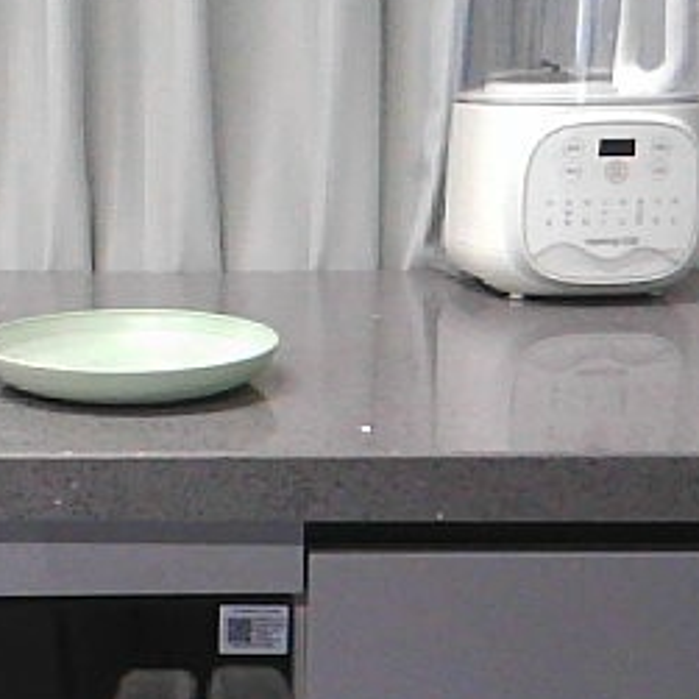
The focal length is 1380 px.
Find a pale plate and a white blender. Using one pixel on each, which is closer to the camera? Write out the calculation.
Pale plate: pixel (90, 343), depth ≈ 95.9 cm
White blender: pixel (575, 135), depth ≈ 112.1 cm
Comparison: 95.9 < 112.1
Closer to the camera: pale plate
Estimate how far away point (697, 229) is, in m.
1.149
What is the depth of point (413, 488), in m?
0.751
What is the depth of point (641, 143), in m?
1.124
